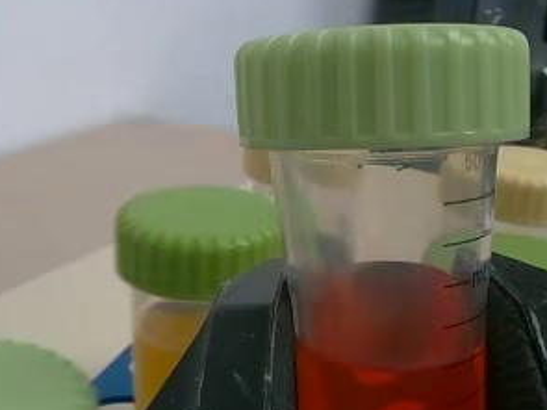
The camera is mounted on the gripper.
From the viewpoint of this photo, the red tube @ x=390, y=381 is 7.9 cm away.
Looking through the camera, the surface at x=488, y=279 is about 8.2 cm away.
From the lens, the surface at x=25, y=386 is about 8.9 cm away.
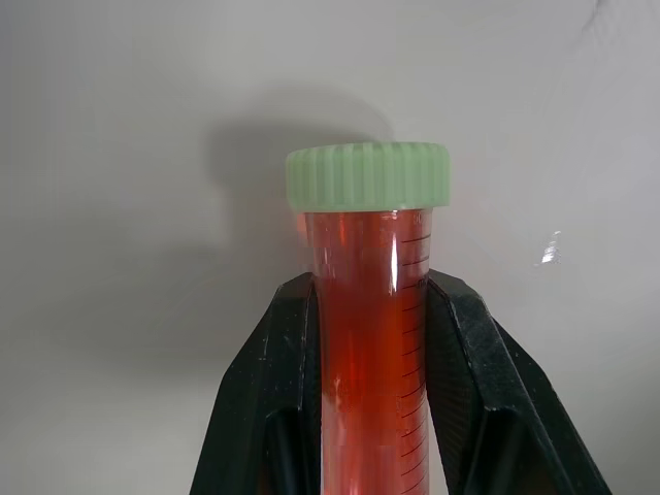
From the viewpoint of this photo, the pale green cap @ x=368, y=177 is 7.5 cm away.
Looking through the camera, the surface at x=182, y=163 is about 10.0 cm away.
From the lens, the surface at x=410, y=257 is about 8.1 cm away.
